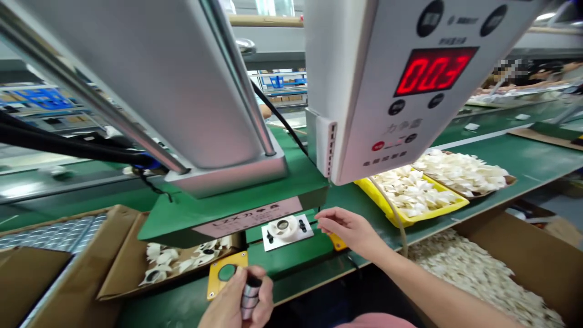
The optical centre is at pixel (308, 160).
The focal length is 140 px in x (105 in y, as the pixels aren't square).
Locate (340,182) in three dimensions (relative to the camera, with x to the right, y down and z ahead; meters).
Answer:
(0.025, 0.022, 0.111)

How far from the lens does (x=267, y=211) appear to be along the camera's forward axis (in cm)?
10.4

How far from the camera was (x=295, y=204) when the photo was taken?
111 mm

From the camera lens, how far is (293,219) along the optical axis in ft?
0.941

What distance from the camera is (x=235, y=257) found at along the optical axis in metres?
0.282

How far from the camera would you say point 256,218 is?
0.347 feet

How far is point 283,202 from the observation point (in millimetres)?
102

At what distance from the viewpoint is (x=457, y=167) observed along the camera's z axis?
16.95 inches

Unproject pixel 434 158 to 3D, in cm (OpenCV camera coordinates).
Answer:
(42.2, -1.5, 47.8)

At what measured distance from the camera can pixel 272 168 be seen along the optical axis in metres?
0.108

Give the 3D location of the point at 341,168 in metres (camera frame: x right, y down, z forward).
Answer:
(0.024, 0.007, 0.102)

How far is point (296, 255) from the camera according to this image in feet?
0.910
